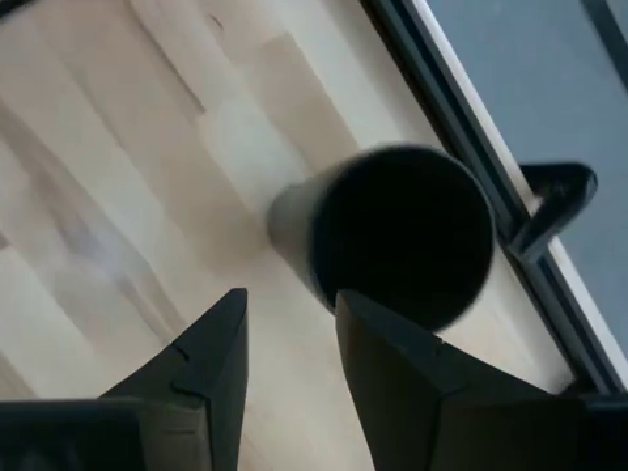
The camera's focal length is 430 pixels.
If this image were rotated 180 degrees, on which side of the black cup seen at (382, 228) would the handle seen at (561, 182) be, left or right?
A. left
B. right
A.
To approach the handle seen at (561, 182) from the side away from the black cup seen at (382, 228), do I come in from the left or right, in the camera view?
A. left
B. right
B.
